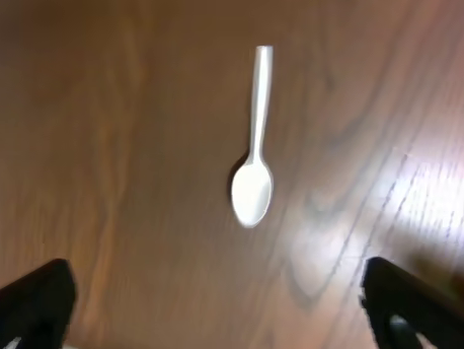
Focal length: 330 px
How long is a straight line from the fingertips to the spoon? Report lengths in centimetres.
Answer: 22.8 centimetres
